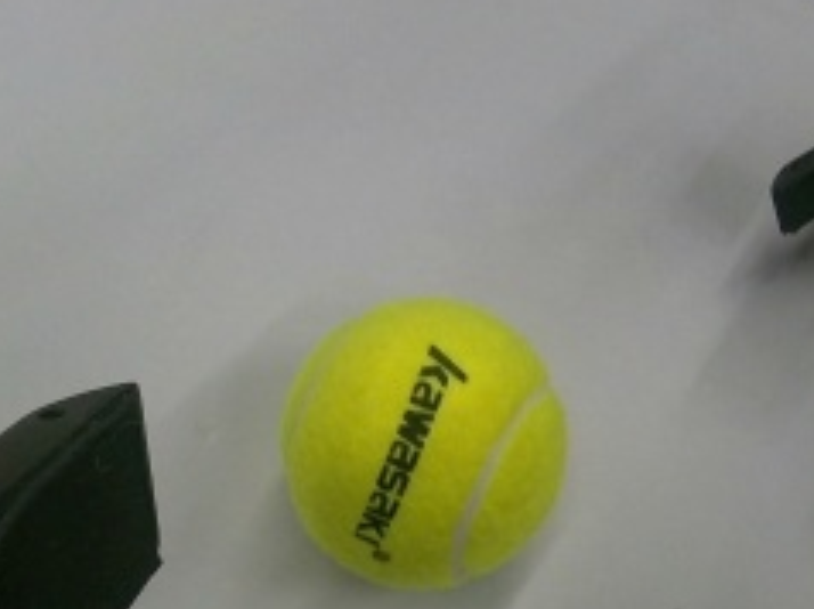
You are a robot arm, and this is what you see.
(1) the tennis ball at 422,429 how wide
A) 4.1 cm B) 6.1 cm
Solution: B
